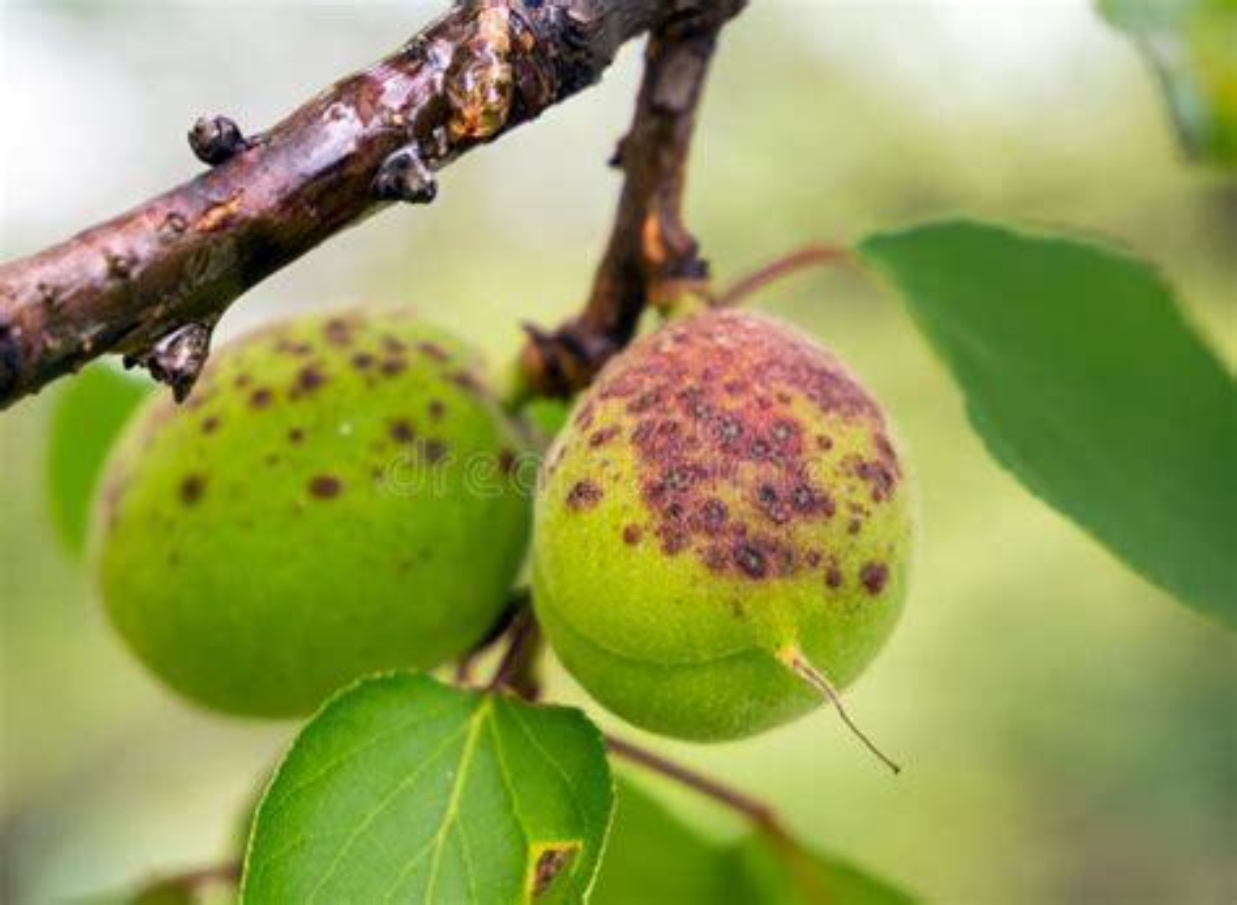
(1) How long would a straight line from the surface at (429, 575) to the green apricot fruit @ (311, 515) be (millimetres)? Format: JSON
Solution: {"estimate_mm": 10}
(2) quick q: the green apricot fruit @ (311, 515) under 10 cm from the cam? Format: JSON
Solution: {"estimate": false}
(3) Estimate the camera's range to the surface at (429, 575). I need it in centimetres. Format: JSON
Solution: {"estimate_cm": 19.7}
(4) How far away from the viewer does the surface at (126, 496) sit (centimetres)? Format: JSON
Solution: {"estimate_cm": 20.6}
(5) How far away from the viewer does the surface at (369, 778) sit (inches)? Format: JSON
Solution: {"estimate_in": 7.1}
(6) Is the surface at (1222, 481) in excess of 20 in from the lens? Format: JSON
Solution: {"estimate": false}
